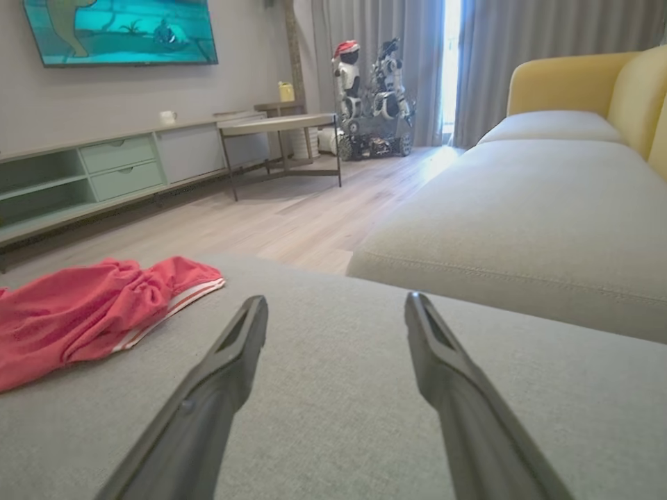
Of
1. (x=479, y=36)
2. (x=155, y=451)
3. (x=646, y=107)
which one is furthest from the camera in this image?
(x=479, y=36)

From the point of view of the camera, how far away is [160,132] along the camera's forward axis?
2.101 meters

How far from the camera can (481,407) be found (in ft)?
0.218

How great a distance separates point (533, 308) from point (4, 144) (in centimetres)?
230.1

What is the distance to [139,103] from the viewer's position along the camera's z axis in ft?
7.369

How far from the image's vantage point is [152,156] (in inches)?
81.94

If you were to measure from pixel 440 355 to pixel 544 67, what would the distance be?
2.809 m

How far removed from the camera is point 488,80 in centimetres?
311.3

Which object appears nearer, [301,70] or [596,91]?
[596,91]

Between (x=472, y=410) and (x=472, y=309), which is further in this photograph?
(x=472, y=309)

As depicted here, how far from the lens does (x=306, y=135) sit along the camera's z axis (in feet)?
10.663

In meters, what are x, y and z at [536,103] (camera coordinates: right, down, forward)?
(1.341, -0.972, 2.324)

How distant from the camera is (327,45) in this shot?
3665 mm

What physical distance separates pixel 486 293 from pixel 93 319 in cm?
47.2

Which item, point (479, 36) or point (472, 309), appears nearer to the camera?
point (472, 309)

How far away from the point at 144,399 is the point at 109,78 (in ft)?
8.012

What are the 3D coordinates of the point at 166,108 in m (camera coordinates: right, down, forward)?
(-1.152, -0.973, 2.416)

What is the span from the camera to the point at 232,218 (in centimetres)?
194.3

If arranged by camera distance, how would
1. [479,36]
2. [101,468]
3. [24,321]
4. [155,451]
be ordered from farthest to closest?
[479,36] > [24,321] > [101,468] > [155,451]

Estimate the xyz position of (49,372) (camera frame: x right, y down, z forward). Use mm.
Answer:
(-253, 109, 289)

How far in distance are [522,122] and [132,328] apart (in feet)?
6.805

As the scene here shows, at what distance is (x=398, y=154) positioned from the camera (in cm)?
323.1

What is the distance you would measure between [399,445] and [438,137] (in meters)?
3.633
